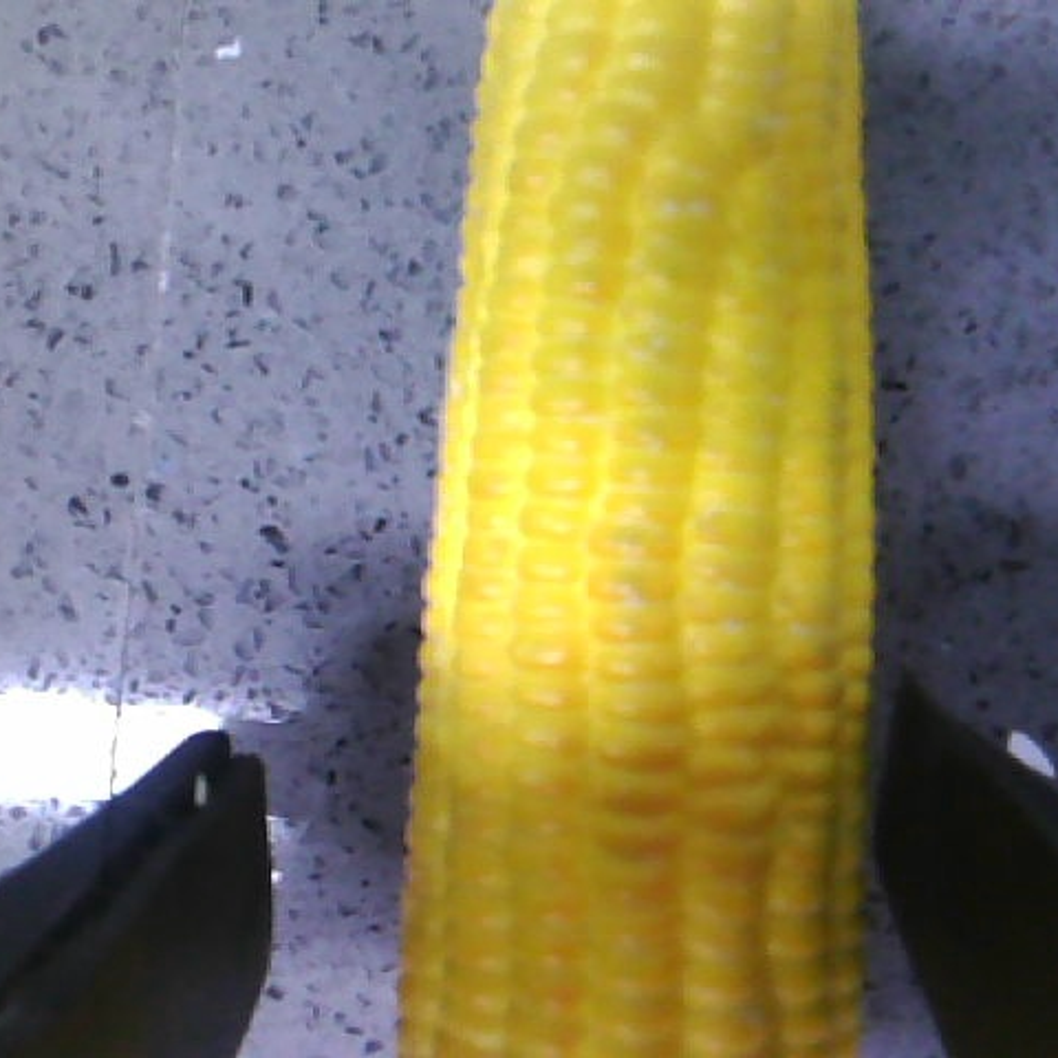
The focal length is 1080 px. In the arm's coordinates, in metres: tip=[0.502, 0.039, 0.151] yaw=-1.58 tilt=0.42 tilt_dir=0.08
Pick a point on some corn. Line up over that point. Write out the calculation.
Corn: pixel (633, 882)
Where the gripper would land: (574, 801)
Gap right in the picture ≈ 0.006 m
Gap up in the picture ≈ -0.004 m
Picture right, in the arm's axes = (cos(yaw), sin(yaw)) = (cos(-1.58), sin(-1.58)) = (-0.009, -1.000)
Picture up, in the arm's axes = (-sin(yaw), cos(yaw)) = (1.000, -0.009)
Move = gap right × picture right + gap up × picture up = 0.006 × (-0.009, -1.000) + (-0.004) × (1.000, -0.009) = (-0.004, -0.006) m
New position = tip + move = (0.502, 0.039) + (-0.004, -0.006) = (0.498, 0.033) m
Length of the move = √((-0.004)² + (-0.006)²) = 0.007 m
Lined up before moving (within 0.02 m)? 0.007 < 0.02, so yes
